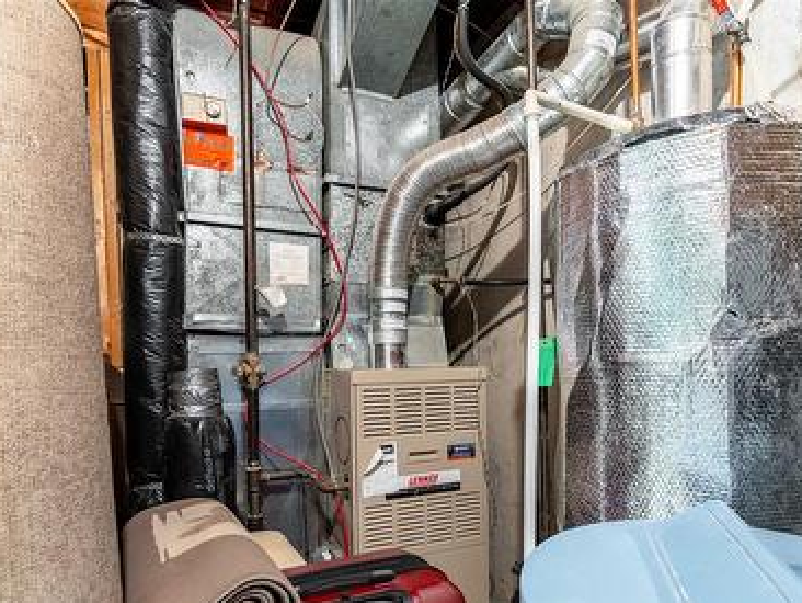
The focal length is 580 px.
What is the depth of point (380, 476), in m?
1.650
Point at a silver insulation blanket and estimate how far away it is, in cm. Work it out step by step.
Location: (704, 321)
Endpoints: (700, 501), (708, 115)
Size in the image = √((708 − 700)² + (501 − 115)²) = 386 px
Actual size ≈ 66.5 cm
Distance from the camera = focal length × actual size / size in the image = 580 × 66.5 / 386 = 99.9 cm
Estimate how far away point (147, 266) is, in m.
1.735
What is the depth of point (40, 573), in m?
0.728
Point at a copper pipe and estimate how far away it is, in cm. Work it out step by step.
Location: (737, 73)
Endpoints: (735, 38), (737, 106)
Size in the image = √((737 − 735)² + (106 − 38)²) = 68 px
Actual size ≈ 13.9 cm
Distance from the camera = focal length × actual size / size in the image = 580 × 13.9 / 68 = 118.6 cm
